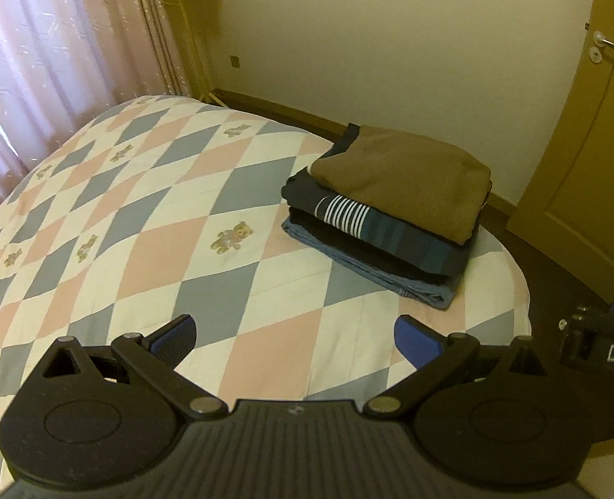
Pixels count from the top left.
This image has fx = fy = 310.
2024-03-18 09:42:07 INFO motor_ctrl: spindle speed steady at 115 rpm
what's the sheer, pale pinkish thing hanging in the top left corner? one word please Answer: curtain
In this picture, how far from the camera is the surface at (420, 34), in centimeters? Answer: 99.2
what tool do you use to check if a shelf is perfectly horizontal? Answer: a spirit level
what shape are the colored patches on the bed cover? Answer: they're diamond shaped.
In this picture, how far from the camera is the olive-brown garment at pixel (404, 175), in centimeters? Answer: 42.5
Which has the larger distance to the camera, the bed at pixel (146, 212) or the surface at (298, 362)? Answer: bed at pixel (146, 212)
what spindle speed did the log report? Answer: 115 rpm
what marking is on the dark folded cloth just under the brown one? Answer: white stripes
